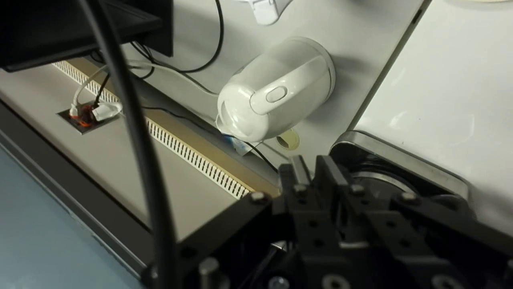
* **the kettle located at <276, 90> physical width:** 5 inches
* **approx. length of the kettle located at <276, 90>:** 10 inches
